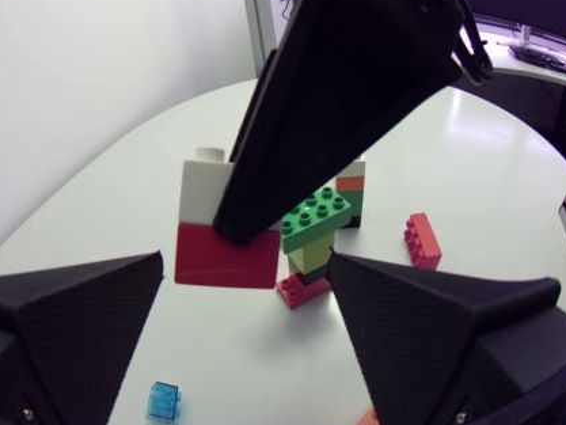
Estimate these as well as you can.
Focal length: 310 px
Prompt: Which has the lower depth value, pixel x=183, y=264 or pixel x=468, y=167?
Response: Pixel x=183, y=264.

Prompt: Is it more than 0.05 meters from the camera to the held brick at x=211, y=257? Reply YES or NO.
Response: YES.

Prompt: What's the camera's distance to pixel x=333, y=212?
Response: Roughly 0.239 meters.

